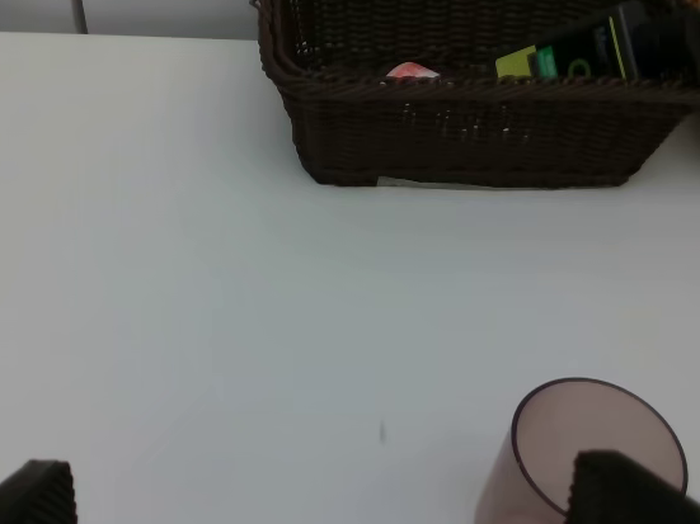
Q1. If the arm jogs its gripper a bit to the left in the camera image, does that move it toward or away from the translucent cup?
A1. Away from

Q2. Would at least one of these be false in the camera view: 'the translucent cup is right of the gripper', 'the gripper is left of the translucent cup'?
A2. No

